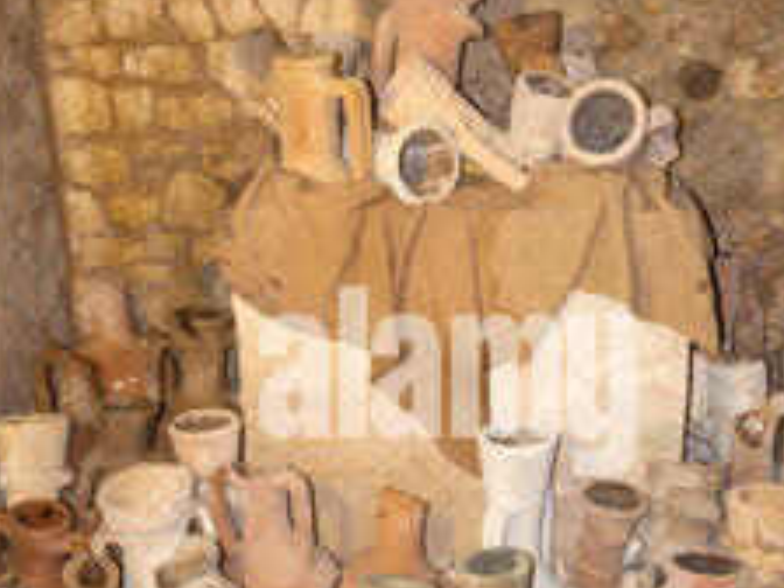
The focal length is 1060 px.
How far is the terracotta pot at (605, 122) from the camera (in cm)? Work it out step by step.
Edges: (605, 76), (605, 167)
Physical size ≈ 26.4 cm
Size in the image = 167 - 76 = 91 px
Depth = focal length · physical size / size in the image = 1060 · 26.4 / 91 = 307.5 cm
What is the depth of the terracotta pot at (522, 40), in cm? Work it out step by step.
Edges: (490, 32), (562, 32)
Physical size ≈ 24.3 cm
Size in the image = 562 - 490 = 72 px
Depth = focal length · physical size / size in the image = 1060 · 24.3 / 72 = 357.8 cm
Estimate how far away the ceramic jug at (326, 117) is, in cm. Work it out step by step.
Edges: (323, 52), (323, 182)
Physical size ≈ 37.1 cm
Size in the image = 182 - 52 = 130 px
Depth = focal length · physical size / size in the image = 1060 · 37.1 / 130 = 302.5 cm
